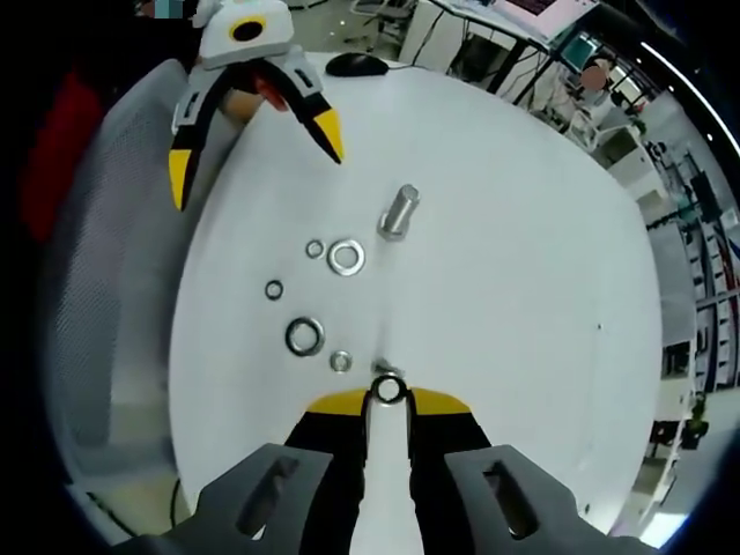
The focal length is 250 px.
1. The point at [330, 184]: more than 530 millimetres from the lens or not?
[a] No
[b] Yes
a
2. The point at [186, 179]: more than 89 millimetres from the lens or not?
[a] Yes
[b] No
a
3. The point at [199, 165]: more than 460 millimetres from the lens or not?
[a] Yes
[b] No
b
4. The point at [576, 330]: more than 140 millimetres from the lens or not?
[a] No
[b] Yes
b
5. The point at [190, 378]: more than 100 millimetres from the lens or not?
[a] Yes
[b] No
a
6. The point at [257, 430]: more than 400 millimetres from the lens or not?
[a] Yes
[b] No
b
